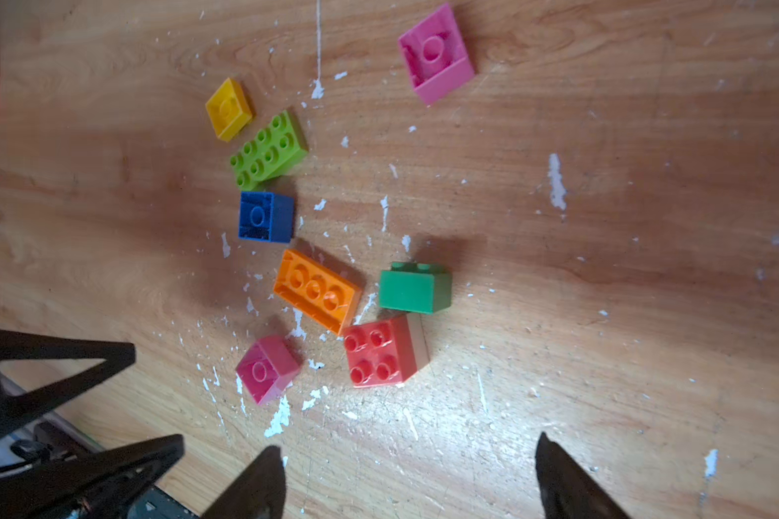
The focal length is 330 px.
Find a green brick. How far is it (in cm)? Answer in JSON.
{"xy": [413, 291], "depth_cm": 17.6}
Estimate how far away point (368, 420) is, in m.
0.226
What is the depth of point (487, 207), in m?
0.191
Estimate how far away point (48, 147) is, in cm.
40.6
